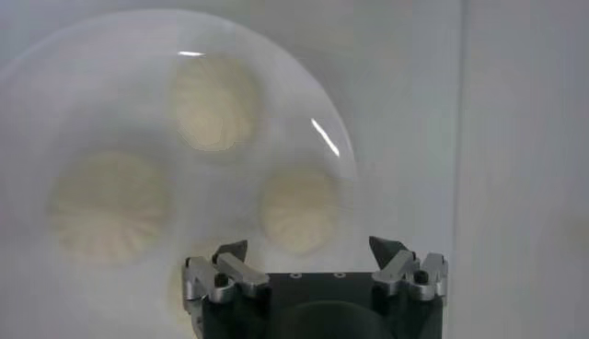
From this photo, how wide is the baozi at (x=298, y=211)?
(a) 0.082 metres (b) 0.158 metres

a

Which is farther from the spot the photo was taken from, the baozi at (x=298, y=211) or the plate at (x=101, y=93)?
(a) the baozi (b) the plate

a

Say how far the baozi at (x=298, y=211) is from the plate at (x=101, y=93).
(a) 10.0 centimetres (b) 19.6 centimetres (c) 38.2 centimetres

b

